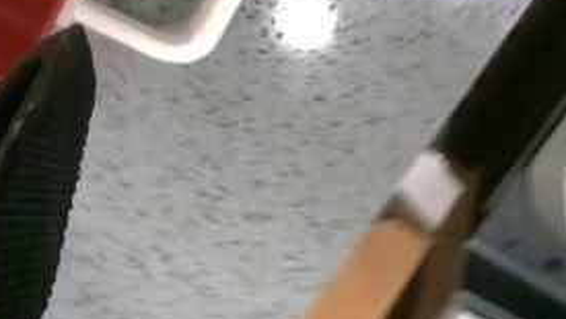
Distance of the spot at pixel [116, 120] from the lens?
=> 278 mm
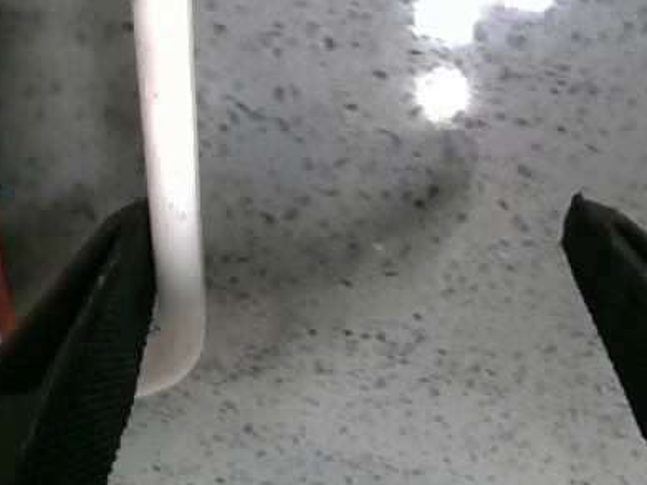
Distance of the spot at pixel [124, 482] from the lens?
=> 186 mm
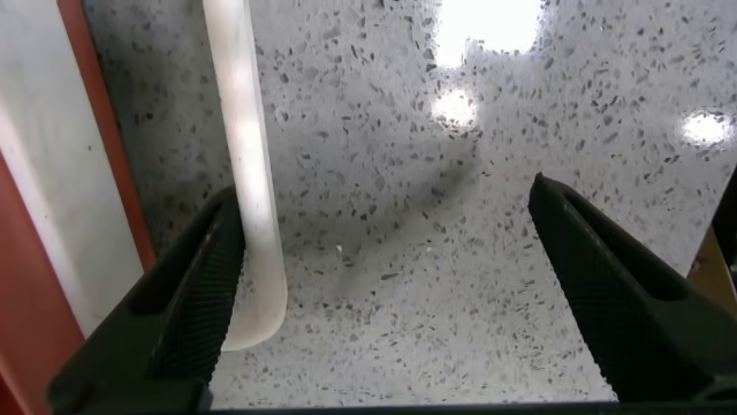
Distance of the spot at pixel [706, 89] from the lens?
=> 152 mm
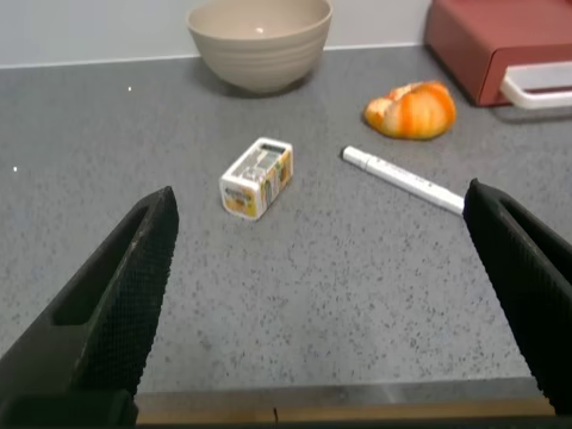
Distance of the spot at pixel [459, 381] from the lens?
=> 260 mm
